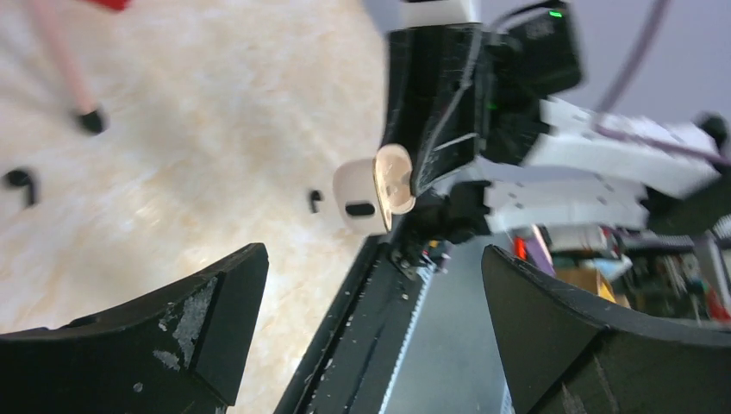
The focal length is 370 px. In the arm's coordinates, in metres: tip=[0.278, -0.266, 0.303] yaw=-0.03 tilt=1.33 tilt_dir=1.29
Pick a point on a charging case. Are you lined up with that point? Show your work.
Charging case: pixel (371, 187)
Spot straight below the gripper: (148, 304)
Gap right in the image ≈ 0.043 m
Gap up in the image ≈ 0.055 m
Image right, in the arm's axes = (cos(yaw), sin(yaw)) = (cos(-0.03), sin(-0.03)) = (1.000, -0.030)
Image up, in the arm's axes = (-sin(yaw), cos(yaw)) = (0.030, 1.000)
Move = gap right · image right + gap up · image up = 0.043 · (1.000, -0.030) + 0.055 · (0.030, 1.000) = (0.045, 0.054) m
Target = tip + move = (0.278, -0.266) + (0.045, 0.054) = (0.323, -0.212) m
Length of the move = √(0.045² + 0.054²) = 0.070 m
Lined up (within 0.02 m)? 0.070 ≥ 0.02, so no
